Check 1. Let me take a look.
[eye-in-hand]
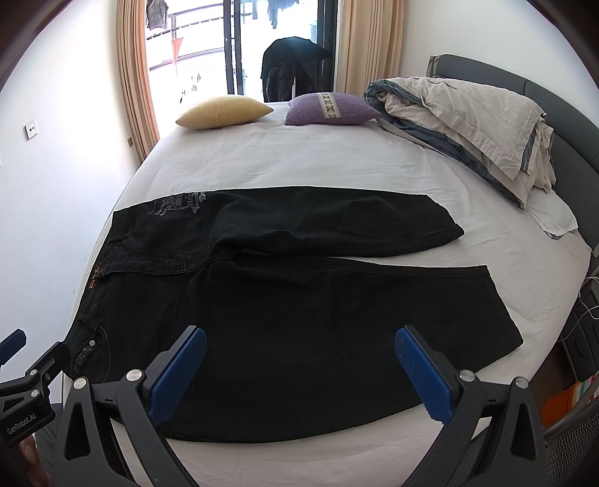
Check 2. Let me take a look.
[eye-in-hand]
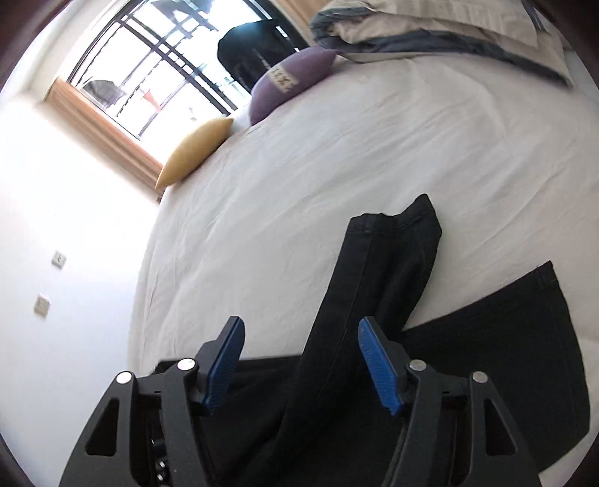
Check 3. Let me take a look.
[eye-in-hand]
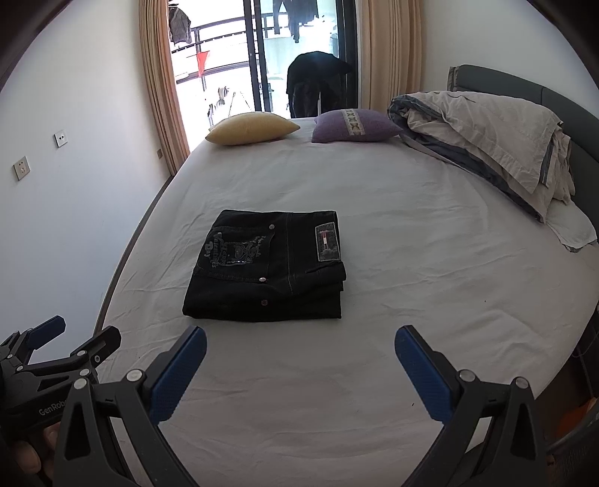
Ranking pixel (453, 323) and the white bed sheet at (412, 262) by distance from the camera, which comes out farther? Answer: the white bed sheet at (412, 262)
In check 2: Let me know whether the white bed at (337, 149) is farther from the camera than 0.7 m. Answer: no
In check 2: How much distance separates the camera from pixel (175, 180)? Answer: 0.807 m
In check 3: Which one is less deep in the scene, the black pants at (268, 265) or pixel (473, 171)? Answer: the black pants at (268, 265)
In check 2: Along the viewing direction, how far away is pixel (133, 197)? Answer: 1.633 m
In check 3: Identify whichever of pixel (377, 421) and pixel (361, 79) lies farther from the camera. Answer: pixel (361, 79)
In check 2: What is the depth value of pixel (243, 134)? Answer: 0.678 m
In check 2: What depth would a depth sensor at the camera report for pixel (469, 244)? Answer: 0.178 m
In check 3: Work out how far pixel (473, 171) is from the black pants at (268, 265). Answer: 0.914 m
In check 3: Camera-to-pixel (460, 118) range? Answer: 0.616 m
